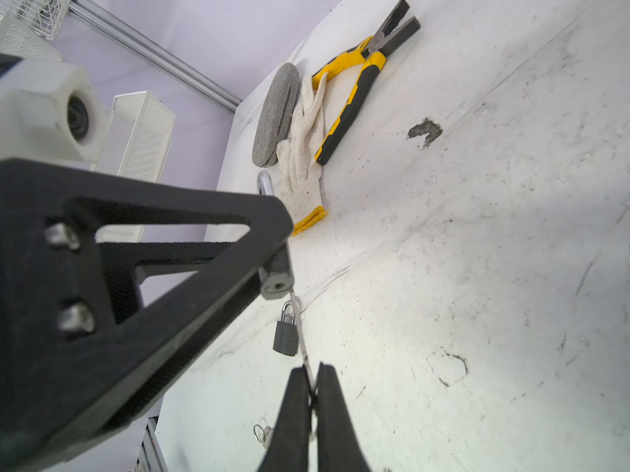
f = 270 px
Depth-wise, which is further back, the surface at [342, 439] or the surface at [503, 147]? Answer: Farther: the surface at [503, 147]
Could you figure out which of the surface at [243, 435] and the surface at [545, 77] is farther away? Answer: The surface at [243, 435] sits farther back.
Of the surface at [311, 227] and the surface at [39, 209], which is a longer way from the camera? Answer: The surface at [311, 227] is the farther one.
